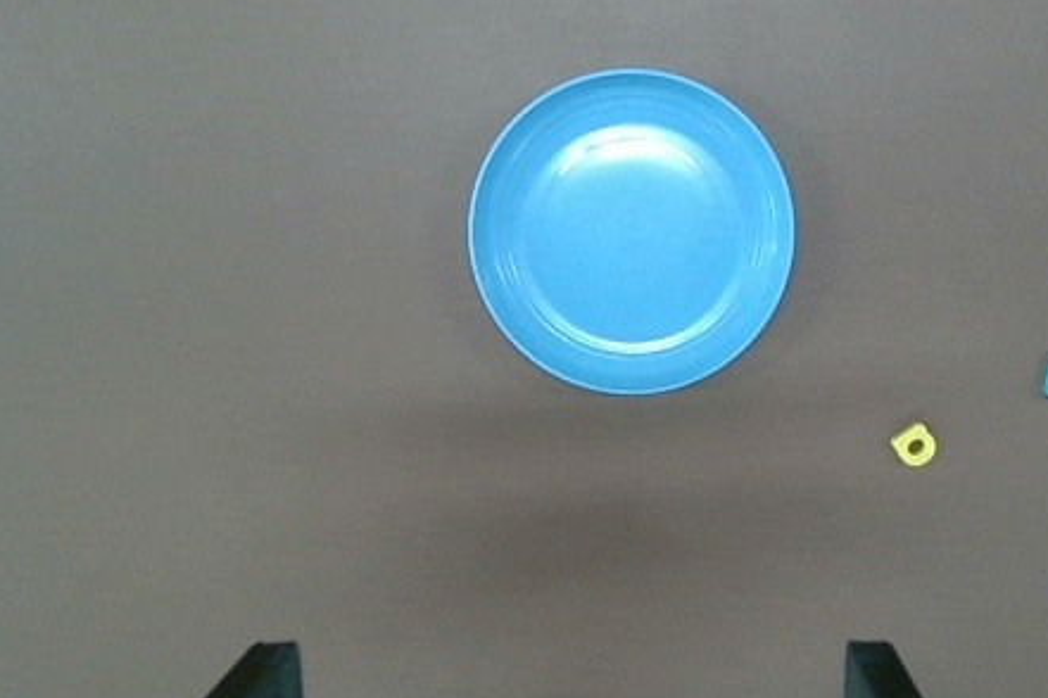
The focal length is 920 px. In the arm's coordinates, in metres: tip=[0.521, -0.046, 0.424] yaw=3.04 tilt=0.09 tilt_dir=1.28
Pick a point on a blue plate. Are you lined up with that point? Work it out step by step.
Blue plate: pixel (630, 210)
Spot straight below the gripper: (629, 297)
Error right in the picture: about 0.002 m
Error up in the picture: about 0.055 m
Picture right, in the arm's axes = (cos(yaw), sin(yaw)) = (cos(3.04), sin(3.04)) = (-0.995, 0.101)
Picture up, in the arm's axes = (-sin(yaw), cos(yaw)) = (-0.101, -0.995)
Move = error right * picture right + error up * picture up = 0.002 * (-0.995, 0.101) + 0.055 * (-0.101, -0.995) = (-0.008, -0.055) m
Target = tip + move = (0.521, -0.046) + (-0.008, -0.055) = (0.513, -0.101) m
Distance to move = sqrt((-0.008)^2 + (-0.055)^2) = 0.056 m
Lined up (within 0.02 m)? 0.056 >= 0.02, so no
